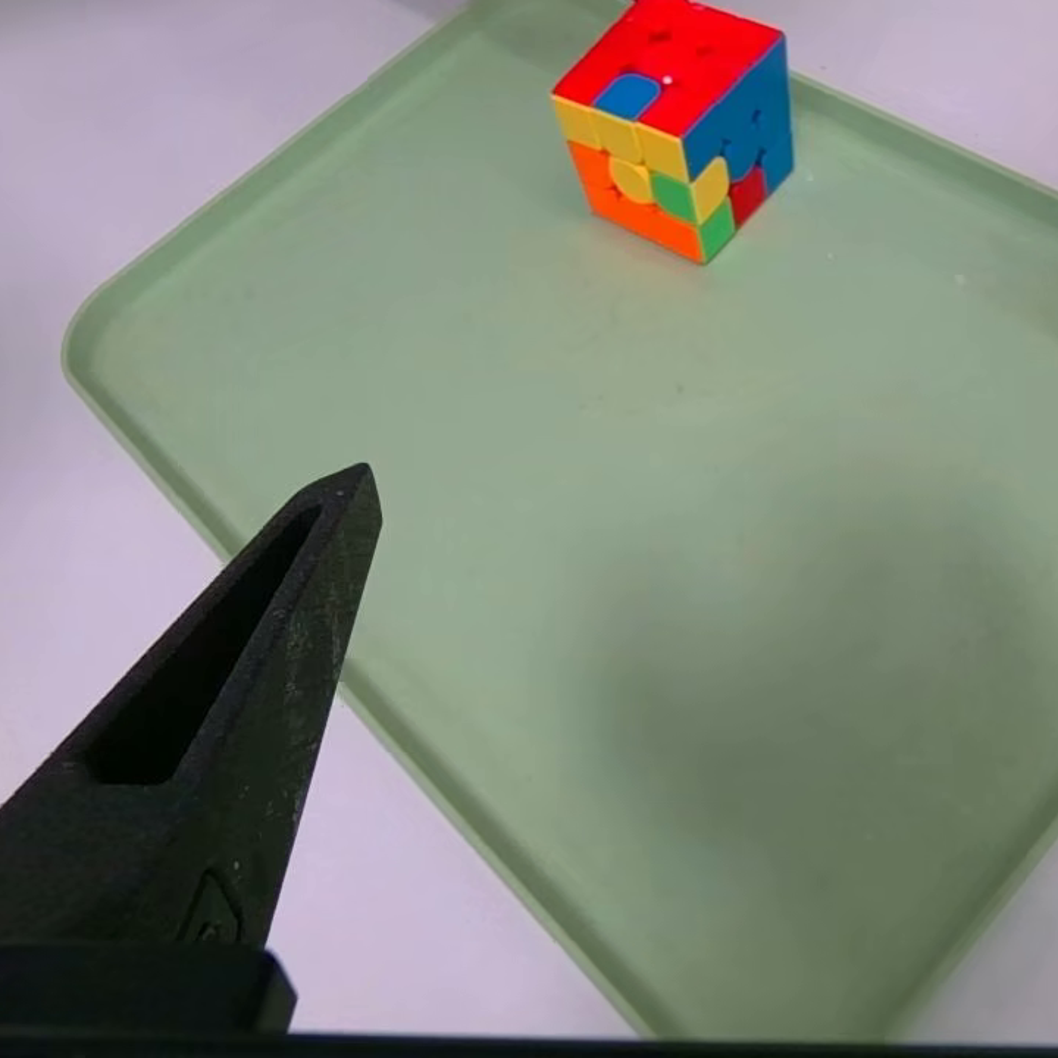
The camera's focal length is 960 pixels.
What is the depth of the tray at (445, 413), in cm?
30.6
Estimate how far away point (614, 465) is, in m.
0.303
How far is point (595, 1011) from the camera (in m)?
0.232
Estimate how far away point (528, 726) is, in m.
0.268
